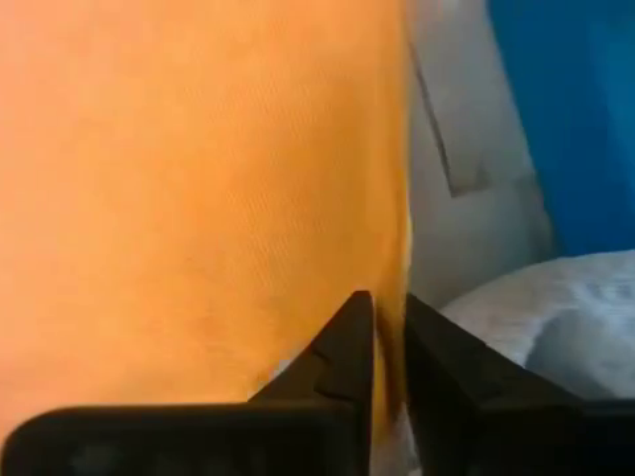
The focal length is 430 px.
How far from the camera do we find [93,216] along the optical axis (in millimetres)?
178

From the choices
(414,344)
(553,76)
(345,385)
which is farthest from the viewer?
(553,76)

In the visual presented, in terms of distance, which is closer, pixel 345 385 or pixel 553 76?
pixel 345 385

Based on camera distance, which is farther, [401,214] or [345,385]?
[401,214]

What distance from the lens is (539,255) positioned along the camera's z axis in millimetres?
170

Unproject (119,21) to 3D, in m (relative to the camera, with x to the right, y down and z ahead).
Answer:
(-0.077, -0.085, 0.175)

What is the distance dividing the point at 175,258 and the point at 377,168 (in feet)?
0.291

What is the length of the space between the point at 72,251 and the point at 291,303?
0.296 feet

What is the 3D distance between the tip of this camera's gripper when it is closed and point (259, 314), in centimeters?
8.1

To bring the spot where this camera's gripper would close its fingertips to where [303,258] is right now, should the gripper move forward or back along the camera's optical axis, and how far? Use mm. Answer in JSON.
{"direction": "forward", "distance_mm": 65}

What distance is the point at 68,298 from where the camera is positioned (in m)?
0.181

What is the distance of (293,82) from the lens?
16.9 cm

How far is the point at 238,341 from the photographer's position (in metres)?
0.178

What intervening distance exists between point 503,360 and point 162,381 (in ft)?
0.503

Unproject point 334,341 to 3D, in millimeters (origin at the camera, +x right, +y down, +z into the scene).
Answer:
(3, 18, 76)

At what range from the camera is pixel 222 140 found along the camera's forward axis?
173mm

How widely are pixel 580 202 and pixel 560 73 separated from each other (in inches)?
2.09

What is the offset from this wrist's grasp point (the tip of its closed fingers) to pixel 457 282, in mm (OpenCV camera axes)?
(38, 0, 66)

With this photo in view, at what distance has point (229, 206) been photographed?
174 mm

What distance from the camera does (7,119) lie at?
7.05 inches

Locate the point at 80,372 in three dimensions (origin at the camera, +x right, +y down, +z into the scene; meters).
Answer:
(-0.097, 0.055, 0.184)

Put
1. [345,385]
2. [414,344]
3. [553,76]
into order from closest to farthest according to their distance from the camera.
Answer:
[345,385]
[414,344]
[553,76]

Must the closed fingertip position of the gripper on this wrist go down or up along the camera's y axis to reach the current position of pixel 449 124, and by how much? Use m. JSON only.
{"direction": "up", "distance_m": 0.065}

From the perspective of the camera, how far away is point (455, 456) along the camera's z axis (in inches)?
2.55

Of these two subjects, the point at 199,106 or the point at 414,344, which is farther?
the point at 199,106

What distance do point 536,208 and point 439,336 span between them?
0.390 ft

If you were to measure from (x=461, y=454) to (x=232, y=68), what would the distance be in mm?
156
